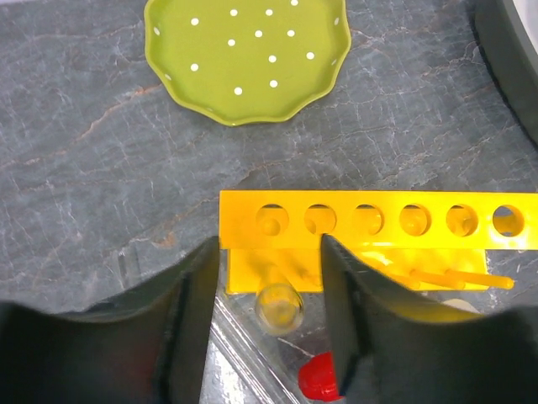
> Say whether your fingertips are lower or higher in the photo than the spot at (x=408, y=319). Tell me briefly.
In the photo, the fingertips appear higher than the spot at (x=408, y=319).
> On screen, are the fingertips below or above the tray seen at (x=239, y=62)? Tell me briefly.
In the 2D image, the fingertips are below the tray seen at (x=239, y=62).
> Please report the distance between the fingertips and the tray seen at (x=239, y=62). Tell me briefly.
The Euclidean distance from the gripper fingertips to the tray seen at (x=239, y=62) is 23.2 centimetres.
